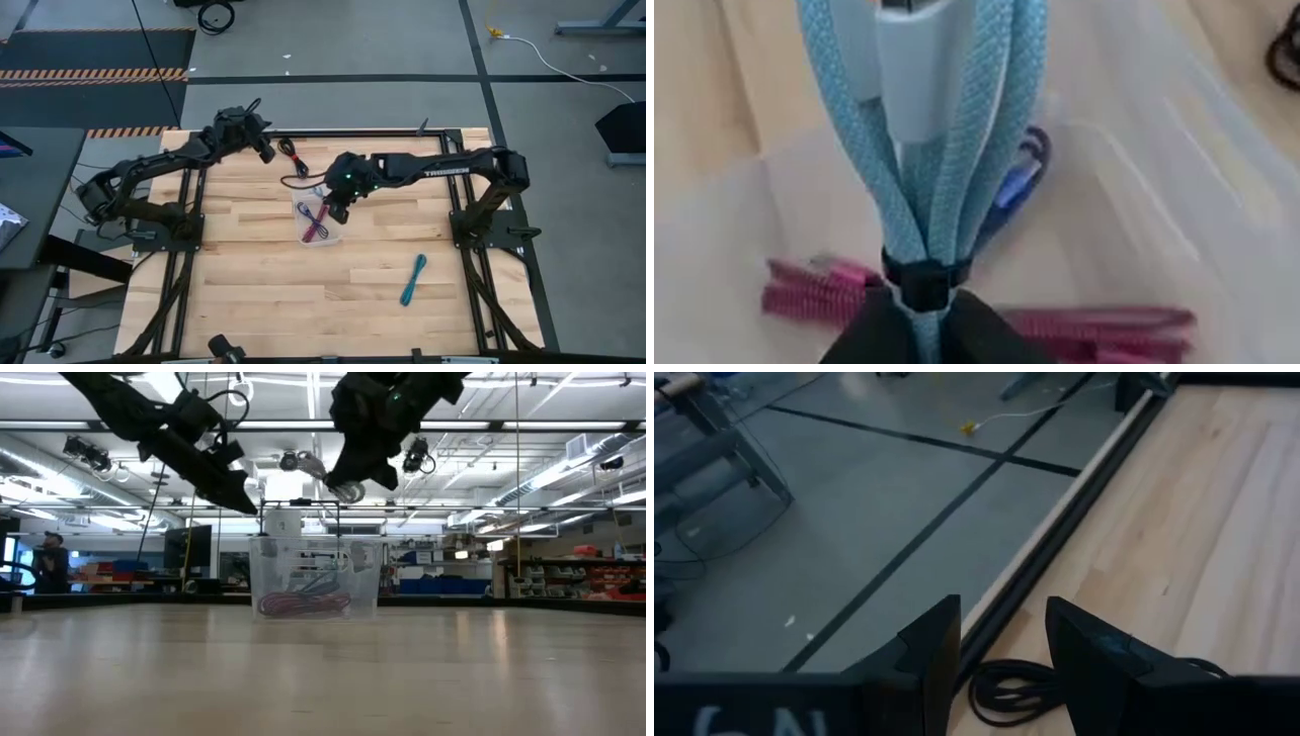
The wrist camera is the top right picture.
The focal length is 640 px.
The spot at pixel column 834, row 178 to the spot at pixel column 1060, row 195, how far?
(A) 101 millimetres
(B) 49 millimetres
A
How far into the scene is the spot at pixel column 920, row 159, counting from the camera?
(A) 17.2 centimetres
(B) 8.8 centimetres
B
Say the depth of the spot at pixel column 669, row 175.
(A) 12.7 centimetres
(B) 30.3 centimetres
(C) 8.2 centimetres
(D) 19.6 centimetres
B
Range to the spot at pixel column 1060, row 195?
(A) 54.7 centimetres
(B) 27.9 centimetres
B
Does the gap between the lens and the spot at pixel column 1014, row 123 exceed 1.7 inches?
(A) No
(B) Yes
B
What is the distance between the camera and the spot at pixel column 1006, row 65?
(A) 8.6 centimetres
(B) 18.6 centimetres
A
